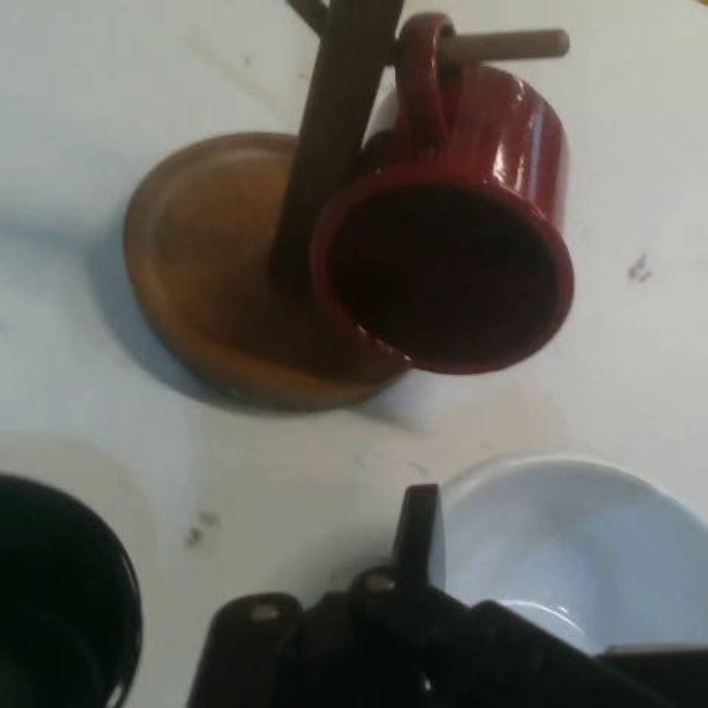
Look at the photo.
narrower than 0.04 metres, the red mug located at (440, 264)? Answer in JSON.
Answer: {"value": false}
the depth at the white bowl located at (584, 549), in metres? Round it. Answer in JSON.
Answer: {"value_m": 0.35}
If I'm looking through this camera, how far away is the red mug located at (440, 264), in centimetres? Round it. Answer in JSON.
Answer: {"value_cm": 39}
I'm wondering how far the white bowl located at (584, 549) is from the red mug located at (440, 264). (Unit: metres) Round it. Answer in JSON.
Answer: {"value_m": 0.14}
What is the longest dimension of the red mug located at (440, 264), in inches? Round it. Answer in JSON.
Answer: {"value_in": 5}
